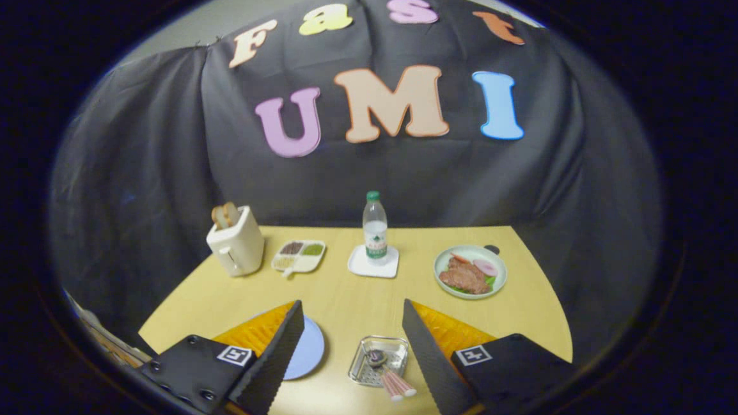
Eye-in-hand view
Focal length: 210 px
1. What's the distance to the light blue plate at (307, 352) from the camera position? A rough figure will do.
Approximately 0.31 metres.
2. Give me the range from the camera to point (201, 130). A rough figure will do.
Around 0.76 metres.
3. How far back from the lens is point (194, 274)? A rough figure will do.
0.55 metres from the camera.
4. Tell me if the yellow desk at (343, 297) is farther away than the white square coaster at (373, 263). Write 1 for yes and 0 for no.
0
5. How far is the light blue plate at (307, 352) away from the white toaster at (236, 243)? A rough figure will do.
0.39 metres or so.
6. Which of the white toaster at (236, 243) or point (444, 300) is the shorter distance from the camera?
Point (444, 300), by the look of it.
